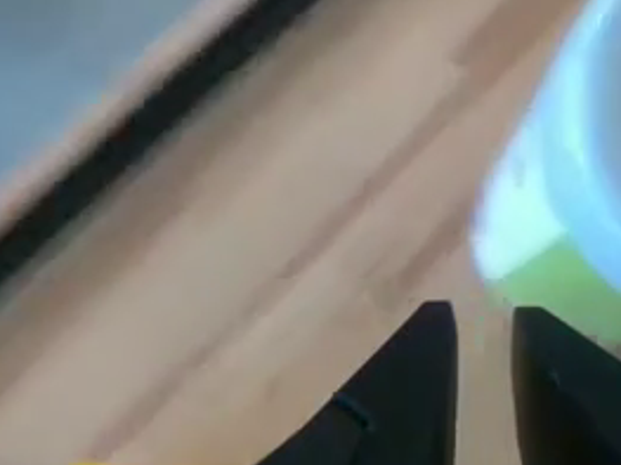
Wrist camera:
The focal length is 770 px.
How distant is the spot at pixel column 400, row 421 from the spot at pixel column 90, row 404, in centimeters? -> 34.3
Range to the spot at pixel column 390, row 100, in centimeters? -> 39.3
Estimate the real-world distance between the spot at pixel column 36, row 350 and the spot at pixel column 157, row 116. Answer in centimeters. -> 12.8
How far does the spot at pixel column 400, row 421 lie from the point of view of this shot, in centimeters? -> 7.0
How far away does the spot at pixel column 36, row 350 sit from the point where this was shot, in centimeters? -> 39.4
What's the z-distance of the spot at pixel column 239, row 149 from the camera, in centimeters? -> 39.7
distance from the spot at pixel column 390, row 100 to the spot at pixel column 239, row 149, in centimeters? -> 8.1
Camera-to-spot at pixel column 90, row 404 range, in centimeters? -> 38.7
